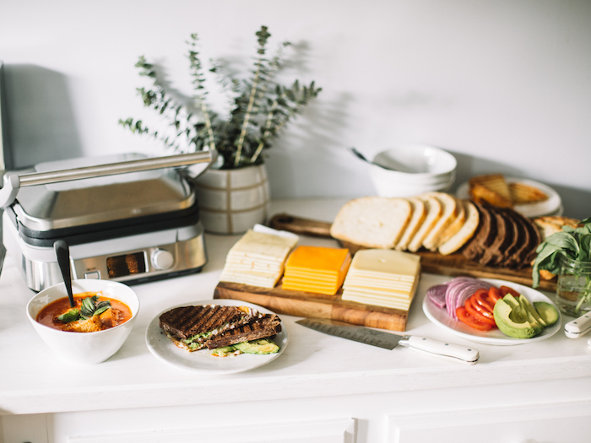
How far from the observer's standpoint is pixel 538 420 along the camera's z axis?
997mm

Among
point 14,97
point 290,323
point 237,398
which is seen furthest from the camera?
point 14,97

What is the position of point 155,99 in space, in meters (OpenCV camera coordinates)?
(-0.40, -0.35, 1.39)

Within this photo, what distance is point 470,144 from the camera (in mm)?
1688

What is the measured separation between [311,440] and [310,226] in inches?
26.5

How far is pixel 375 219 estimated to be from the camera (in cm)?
137

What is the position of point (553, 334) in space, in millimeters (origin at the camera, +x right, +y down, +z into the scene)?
(536, 235, 1011)

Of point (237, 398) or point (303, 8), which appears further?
point (303, 8)

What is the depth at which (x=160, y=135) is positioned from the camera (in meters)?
1.59

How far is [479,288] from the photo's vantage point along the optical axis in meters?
1.11

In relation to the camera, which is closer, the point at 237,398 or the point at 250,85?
the point at 237,398

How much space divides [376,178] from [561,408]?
0.78 meters

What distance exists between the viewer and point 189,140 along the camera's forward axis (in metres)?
1.57

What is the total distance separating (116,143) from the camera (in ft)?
5.20

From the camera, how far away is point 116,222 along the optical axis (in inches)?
44.2

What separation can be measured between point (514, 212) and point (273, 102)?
2.55 ft

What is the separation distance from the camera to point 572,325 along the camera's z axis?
3.26ft

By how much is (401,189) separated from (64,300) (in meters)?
0.95

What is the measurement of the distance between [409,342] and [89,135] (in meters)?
1.18

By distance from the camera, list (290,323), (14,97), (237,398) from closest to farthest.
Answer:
(237,398)
(290,323)
(14,97)

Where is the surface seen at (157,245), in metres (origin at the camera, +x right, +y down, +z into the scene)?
(-0.33, 0.06, 1.17)

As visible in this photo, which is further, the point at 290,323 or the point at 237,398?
the point at 290,323

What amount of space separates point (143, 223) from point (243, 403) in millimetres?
487
